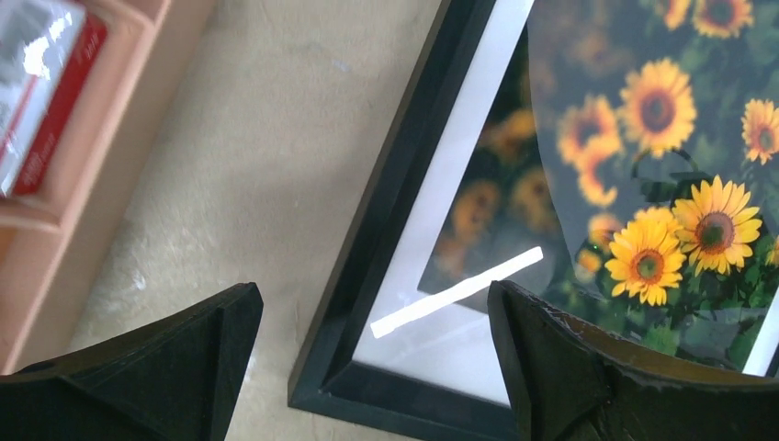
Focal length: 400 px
In this image, the small red-and-white box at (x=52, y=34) sits on the gripper's left.
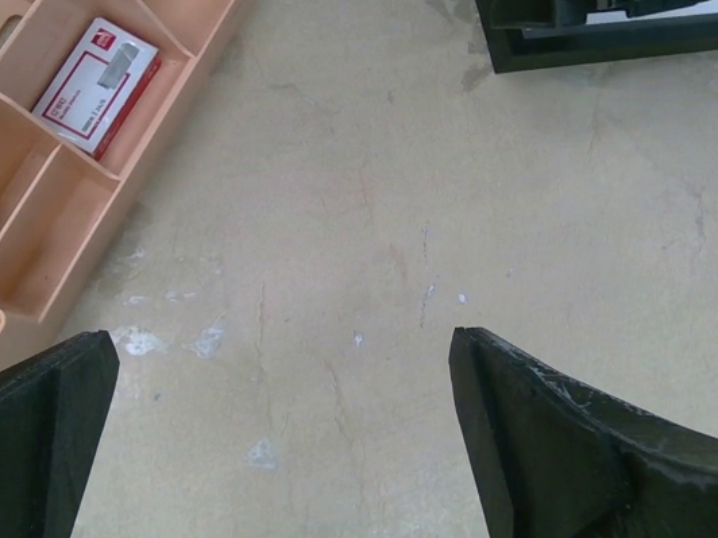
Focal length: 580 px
In this image, the small red-and-white box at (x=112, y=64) sits on the gripper's left.
